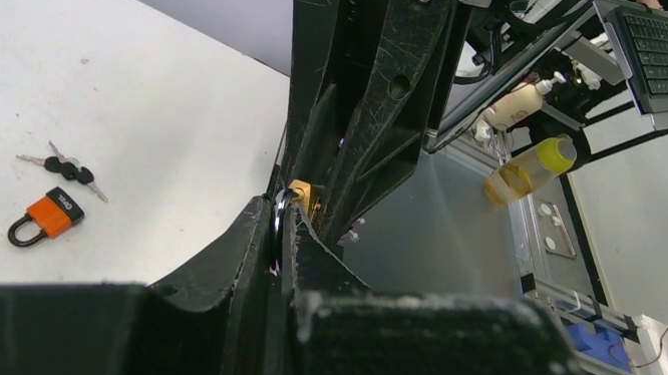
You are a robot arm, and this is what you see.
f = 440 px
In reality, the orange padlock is four centimetres wide.
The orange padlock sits forty-eight centimetres from the camera.
